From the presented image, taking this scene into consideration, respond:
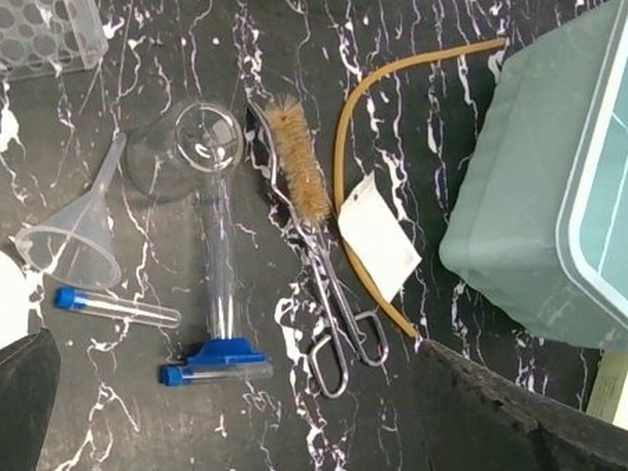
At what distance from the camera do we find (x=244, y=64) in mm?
460

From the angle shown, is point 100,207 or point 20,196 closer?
point 20,196

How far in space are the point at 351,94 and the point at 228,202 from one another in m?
0.15

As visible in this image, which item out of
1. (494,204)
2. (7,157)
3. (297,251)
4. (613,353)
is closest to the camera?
(7,157)

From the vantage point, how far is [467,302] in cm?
58.0

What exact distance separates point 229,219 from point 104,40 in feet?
0.48

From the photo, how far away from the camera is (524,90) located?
573mm

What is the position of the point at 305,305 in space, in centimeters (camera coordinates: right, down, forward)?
(-0.8, 5.5, 47.0)

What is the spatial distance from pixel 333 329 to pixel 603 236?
13.45 inches

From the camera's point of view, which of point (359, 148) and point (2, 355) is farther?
point (359, 148)

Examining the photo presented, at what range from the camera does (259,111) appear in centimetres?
46.1

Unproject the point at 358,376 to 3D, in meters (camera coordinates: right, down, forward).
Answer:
(0.035, 0.116, 0.494)

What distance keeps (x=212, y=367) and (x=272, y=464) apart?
0.339ft

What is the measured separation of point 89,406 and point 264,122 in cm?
24.2

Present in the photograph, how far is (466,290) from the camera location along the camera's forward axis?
1.903ft

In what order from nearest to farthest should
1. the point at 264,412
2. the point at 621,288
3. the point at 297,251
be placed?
1. the point at 264,412
2. the point at 297,251
3. the point at 621,288

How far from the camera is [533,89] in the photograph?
22.26 inches

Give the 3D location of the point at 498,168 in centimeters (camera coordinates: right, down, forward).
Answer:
(15.6, -5.7, 54.2)

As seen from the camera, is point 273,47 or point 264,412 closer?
point 264,412

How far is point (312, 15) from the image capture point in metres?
0.51

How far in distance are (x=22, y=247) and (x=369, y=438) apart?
312 millimetres

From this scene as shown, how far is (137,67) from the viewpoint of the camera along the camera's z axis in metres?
0.41

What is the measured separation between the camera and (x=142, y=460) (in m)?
0.38
